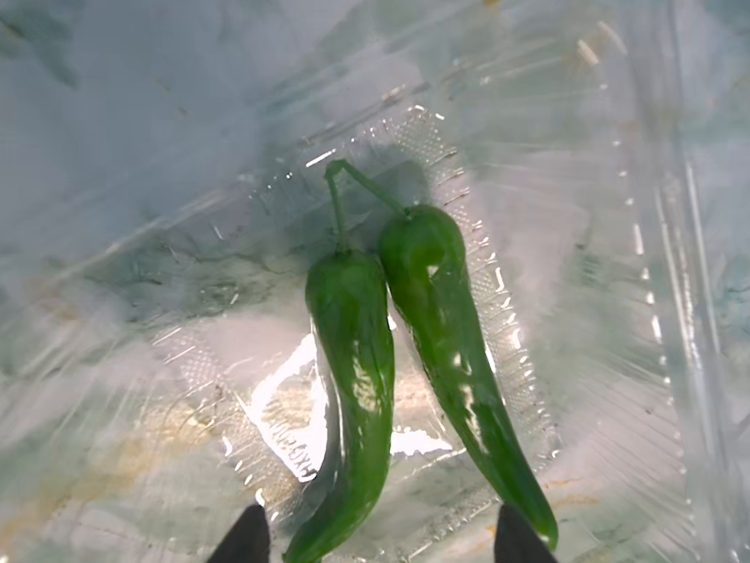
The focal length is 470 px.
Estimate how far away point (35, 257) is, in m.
0.114
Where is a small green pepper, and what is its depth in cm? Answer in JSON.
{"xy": [422, 247], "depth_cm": 12.5}
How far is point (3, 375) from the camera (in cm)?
12.0
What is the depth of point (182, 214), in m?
0.121
